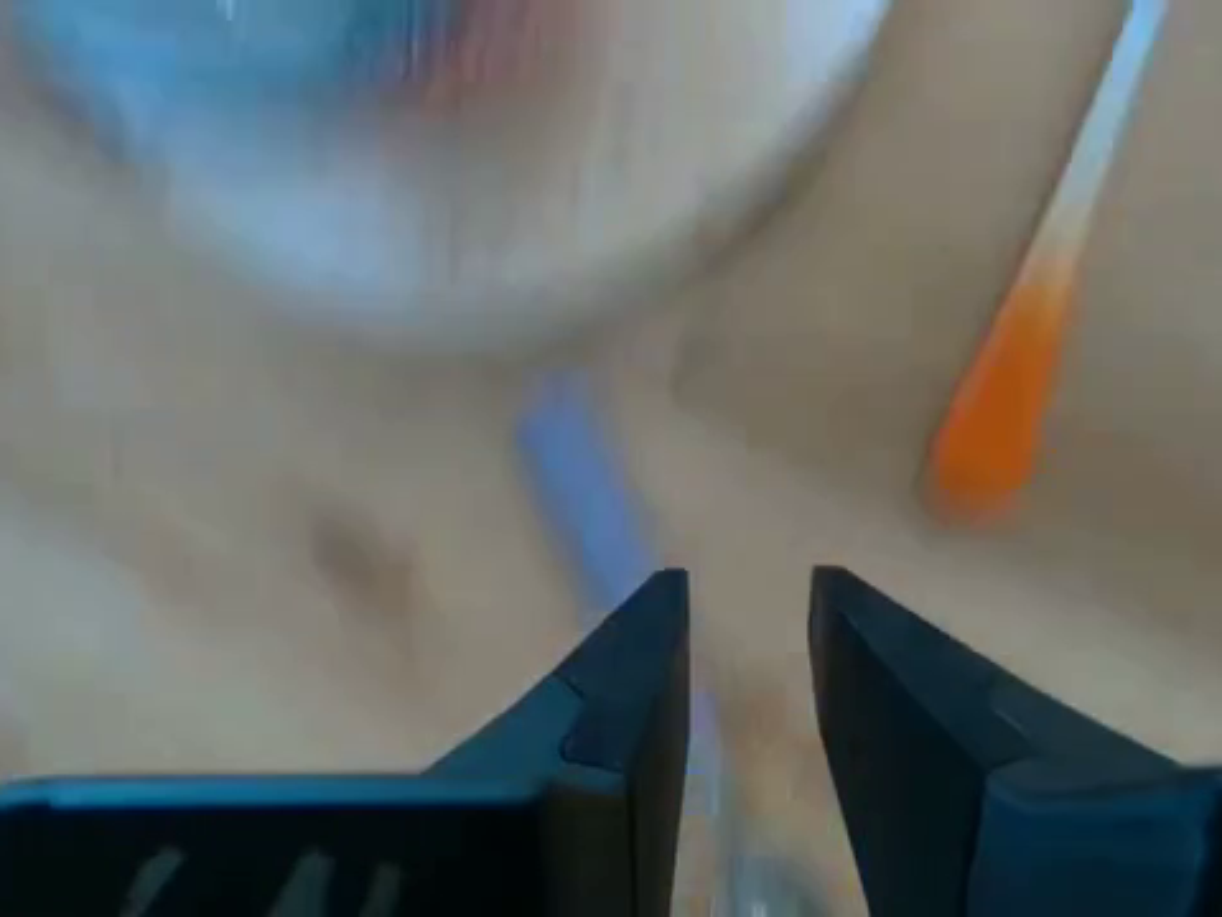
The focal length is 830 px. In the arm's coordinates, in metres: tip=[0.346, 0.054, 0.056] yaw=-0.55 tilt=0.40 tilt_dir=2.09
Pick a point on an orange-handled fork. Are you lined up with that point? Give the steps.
Orange-handled fork: at (1009, 383)
Where the gripper would land: (844, 498)
Error right in the image ≈ 0.031 m
Error up in the image ≈ 0.025 m
Image right, in the arm's axes = (cos(yaw), sin(yaw)) = (cos(-0.55), sin(-0.55)) = (0.853, -0.523)
Image up, in the arm's axes = (-sin(yaw), cos(yaw)) = (0.523, 0.853)
Move = error right · image right + error up · image up = 0.031 · (0.853, -0.523) + 0.025 · (0.523, 0.853) = (0.040, 0.005) m
Goal = tip + move = (0.346, 0.054) + (0.040, 0.005) = (0.386, 0.059) m
Length of the move = √(0.040² + 0.005²) = 0.040 m
Lined up (within 0.02 m)? 0.040 ≥ 0.02, so no
